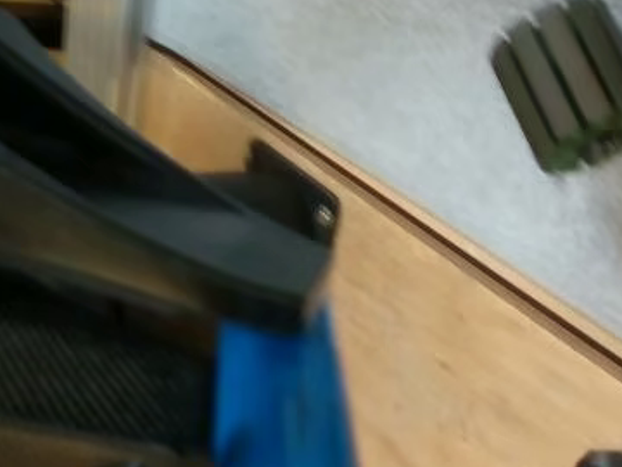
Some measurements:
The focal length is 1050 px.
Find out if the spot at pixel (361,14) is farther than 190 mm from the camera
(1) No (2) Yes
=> (2)
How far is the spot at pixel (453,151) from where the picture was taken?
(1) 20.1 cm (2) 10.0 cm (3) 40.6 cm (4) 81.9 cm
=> (3)
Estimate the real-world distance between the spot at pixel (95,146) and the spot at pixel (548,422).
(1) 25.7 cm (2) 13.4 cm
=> (1)
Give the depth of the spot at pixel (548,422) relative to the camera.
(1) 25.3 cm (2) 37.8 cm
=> (2)
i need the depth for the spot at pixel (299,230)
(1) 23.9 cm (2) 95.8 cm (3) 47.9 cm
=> (3)
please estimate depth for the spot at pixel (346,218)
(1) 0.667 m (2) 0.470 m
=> (2)
